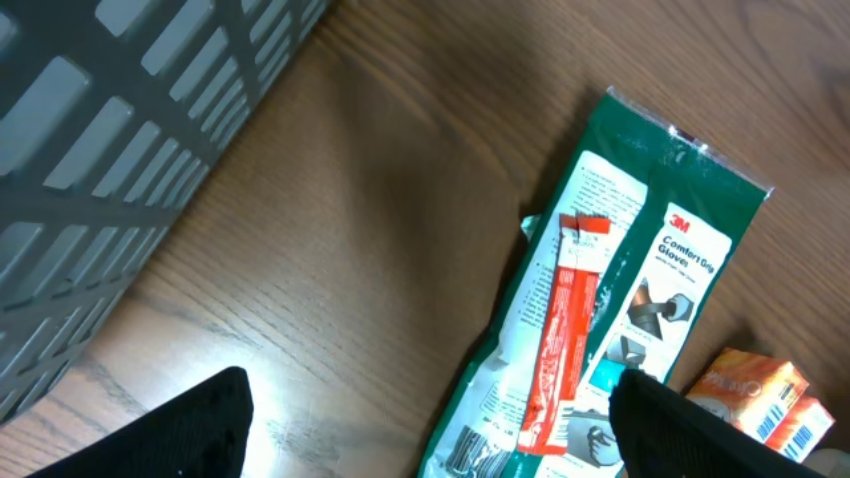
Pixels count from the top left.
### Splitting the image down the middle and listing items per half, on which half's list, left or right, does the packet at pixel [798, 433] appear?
right

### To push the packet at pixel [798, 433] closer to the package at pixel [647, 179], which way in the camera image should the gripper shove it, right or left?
left

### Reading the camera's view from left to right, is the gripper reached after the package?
no

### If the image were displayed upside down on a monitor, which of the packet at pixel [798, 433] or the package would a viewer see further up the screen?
the packet

